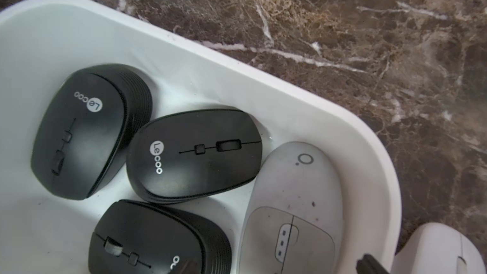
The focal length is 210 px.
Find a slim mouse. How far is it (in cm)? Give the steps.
Location: (292, 226)
Edge pixels: (245, 218), (341, 241)
Span in the image = sqrt((341 - 245)**2 + (241 - 218)**2) = 99 px
Real span ~ 6.0 cm
Depth = focal length * real span / span in the image = 210 * 6.0 / 99 = 12.7 cm
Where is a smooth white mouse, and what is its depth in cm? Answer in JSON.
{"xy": [439, 270], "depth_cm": 13.7}
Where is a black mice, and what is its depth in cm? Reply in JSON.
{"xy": [99, 109], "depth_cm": 14.5}
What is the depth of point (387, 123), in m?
0.181
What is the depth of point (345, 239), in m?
0.138
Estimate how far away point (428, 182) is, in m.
0.174
